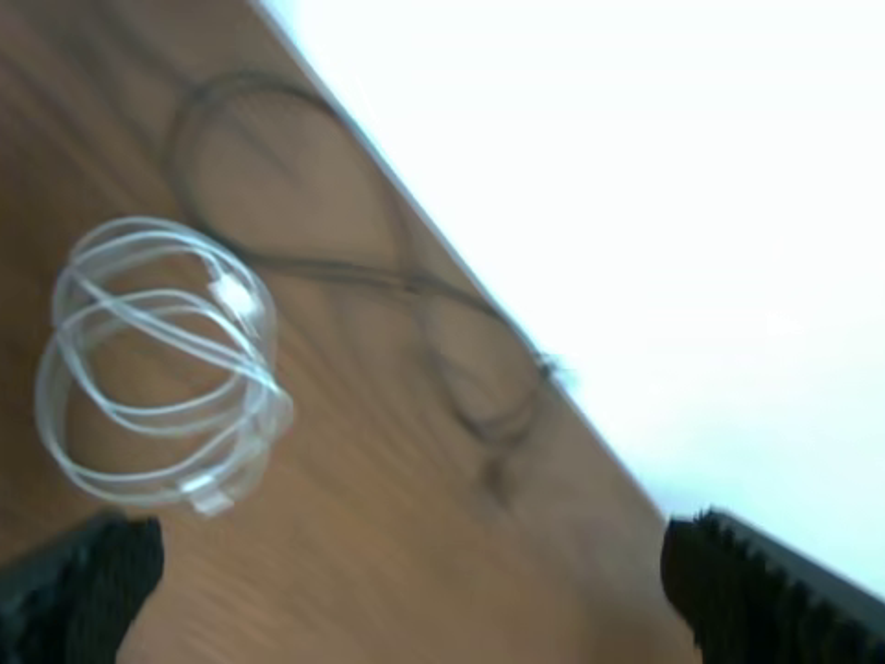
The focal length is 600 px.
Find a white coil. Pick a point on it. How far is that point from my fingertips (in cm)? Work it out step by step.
Where the fingertips would meet: pixel (409, 544), depth ≈ 9.5 cm
White coil: pixel (240, 414), depth ≈ 34.9 cm
Ahead = object depth - fingertip depth = 34.9 - 9.5 = 25.4 cm
Right of the fingertips ≈ -10.1 cm
Down from the fingertips ≈ 1.4 cm
Straight-line distance = √(ahead² + right² + down²) = √(25.4² + (-10.1)² + 1.4²) = 27.4 cm
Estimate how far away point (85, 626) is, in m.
0.08
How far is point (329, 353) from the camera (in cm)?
39.5
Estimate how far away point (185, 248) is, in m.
0.33
